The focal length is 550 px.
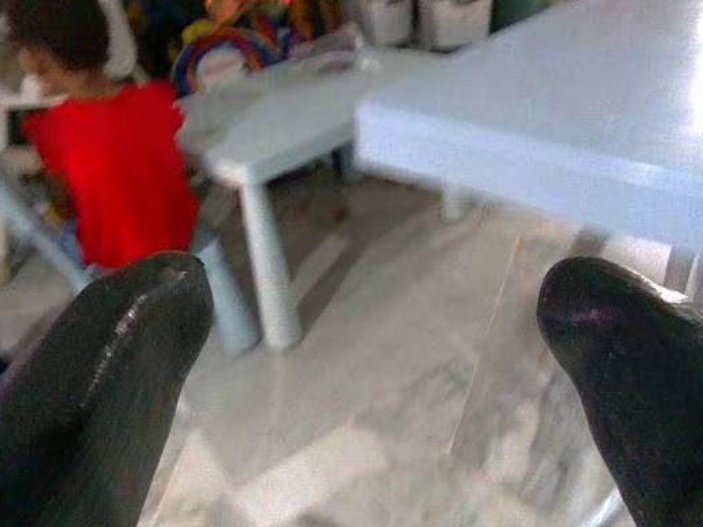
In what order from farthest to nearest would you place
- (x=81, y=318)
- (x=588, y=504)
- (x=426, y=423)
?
(x=426, y=423)
(x=588, y=504)
(x=81, y=318)

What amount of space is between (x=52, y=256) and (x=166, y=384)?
3.313 feet

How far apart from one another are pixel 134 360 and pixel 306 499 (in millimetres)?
980

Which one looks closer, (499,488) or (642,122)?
(642,122)

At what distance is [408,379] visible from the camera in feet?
3.733

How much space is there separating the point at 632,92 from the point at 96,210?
841 mm

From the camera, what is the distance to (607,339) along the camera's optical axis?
0.084 meters

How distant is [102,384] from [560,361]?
7.6 cm

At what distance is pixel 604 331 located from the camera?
3.36 inches

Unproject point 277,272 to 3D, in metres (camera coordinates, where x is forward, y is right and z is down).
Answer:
(1.145, -0.153, 0.018)

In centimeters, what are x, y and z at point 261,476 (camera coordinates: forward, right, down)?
(101.0, -16.4, 38.6)

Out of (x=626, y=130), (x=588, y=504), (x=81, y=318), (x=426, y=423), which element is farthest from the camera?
(x=426, y=423)

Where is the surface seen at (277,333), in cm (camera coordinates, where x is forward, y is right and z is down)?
(121.8, -16.2, 15.2)

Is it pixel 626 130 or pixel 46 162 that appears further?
pixel 46 162

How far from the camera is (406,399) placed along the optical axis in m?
1.101

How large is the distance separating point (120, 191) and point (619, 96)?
79.8 cm

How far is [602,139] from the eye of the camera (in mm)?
311

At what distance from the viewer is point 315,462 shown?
101.8cm

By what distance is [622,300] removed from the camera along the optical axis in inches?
3.36

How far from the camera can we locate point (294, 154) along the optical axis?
103.7cm

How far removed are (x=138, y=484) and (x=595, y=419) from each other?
69mm

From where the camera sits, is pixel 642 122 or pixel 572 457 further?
pixel 572 457

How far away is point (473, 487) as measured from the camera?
3.082 feet
